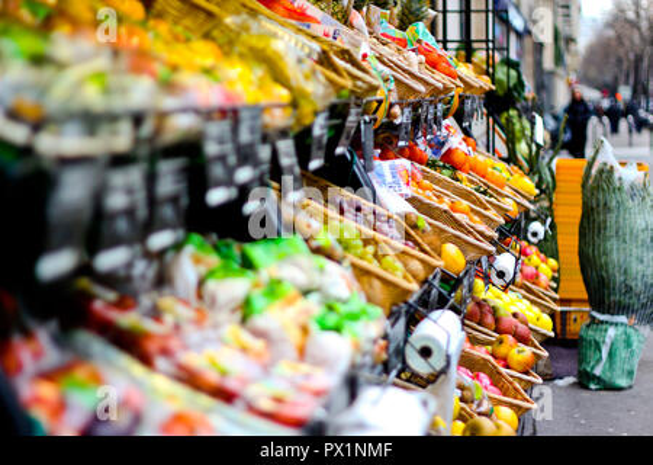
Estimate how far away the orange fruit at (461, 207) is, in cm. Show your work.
Edge pixels: (450, 206), (470, 212)
Real size ≈ 9.9 cm
Apparent size = √((470 - 450)² + (212 - 206)²) = 21 px
Focal length ≈ 920 px
Depth = focal length · real size / apparent size = 920 · 9.9 / 21 = 433.7 cm
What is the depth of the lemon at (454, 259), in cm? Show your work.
Edge pixels: (453, 243), (453, 274)
Real size ≈ 12.3 cm
Apparent size = 274 - 243 = 31 px
Depth = focal length · real size / apparent size = 920 · 12.3 / 31 = 365.0 cm
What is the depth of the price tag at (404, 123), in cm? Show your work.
Edge pixels: (407, 106), (402, 146)
Real size ≈ 16.9 cm
Apparent size = √((407 - 402)² + (146 - 106)²) = 40 px
Depth = focal length · real size / apparent size = 920 · 16.9 / 40 = 388.7 cm
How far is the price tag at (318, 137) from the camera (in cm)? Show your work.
Edge pixels: (321, 112), (315, 169)
Real size ≈ 14.7 cm
Apparent size = √((321 - 315)² + (169 - 112)²) = 57 px
Depth = focal length · real size / apparent size = 920 · 14.7 / 57 = 237.3 cm
